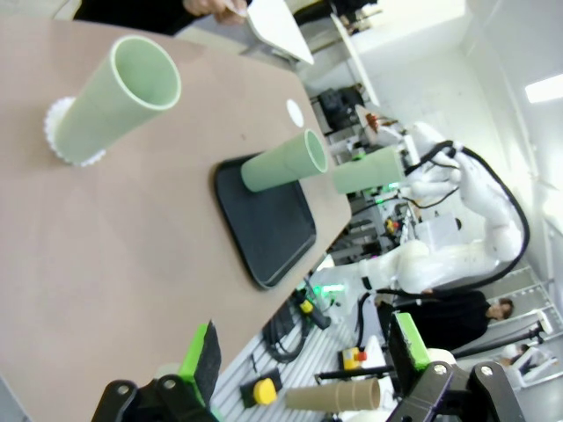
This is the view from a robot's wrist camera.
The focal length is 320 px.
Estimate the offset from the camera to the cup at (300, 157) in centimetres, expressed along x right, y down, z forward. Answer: 3.4, -10.3, 56.3
